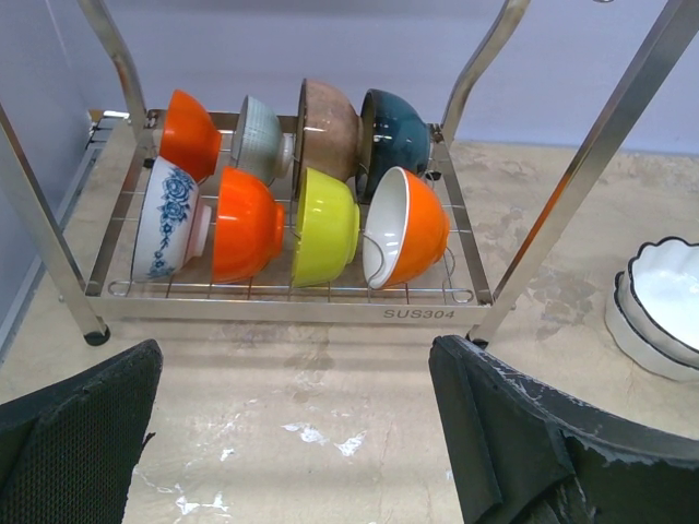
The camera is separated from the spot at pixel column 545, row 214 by 35 cm.
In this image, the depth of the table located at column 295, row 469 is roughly 39 cm.
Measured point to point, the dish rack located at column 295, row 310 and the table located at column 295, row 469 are 14 cm apart.
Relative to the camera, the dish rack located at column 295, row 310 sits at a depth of 42 cm.
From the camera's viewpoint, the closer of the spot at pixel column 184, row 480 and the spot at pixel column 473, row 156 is the spot at pixel column 184, row 480.
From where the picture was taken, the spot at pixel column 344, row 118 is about 47 cm away.
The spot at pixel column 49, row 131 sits 57 cm from the camera.
